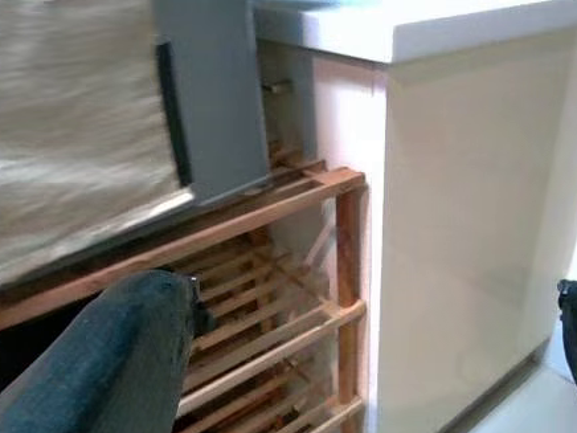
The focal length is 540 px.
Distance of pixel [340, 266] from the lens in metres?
The distance between the camera and pixel [340, 266] comes out to 0.656 m.

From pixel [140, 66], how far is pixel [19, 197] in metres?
distance from pixel [140, 66] to pixel [19, 197] is roughly 0.132 m

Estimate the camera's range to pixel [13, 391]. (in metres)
The estimated depth of pixel [13, 391] from the camera is 0.066 m.

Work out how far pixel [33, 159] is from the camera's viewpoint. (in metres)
The z-distance from the camera to pixel [33, 159] is 0.406 m.

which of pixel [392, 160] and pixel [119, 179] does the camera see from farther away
Of pixel [392, 160] and pixel [119, 179], the one farther from the camera is pixel [392, 160].

